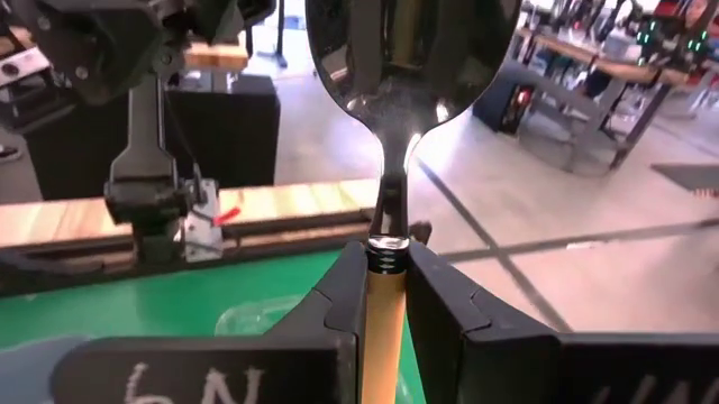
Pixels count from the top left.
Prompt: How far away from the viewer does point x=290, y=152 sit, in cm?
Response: About 249.7 centimeters

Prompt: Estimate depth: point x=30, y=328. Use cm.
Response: About 41.0 centimeters

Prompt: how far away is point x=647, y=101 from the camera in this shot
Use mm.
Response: About 3077 millimeters

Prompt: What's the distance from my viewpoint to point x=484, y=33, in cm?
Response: About 10.2 centimeters

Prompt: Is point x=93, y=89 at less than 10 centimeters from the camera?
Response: No

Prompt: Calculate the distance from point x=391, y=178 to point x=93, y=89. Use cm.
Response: About 17.7 centimeters

